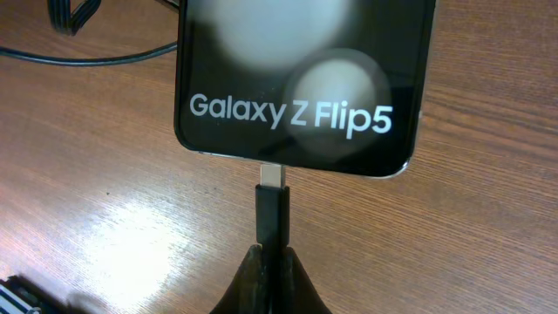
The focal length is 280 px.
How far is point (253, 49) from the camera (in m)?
0.079
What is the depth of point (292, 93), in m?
0.077
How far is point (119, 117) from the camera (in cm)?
35.3
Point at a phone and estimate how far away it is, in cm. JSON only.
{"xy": [301, 70], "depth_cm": 7.6}
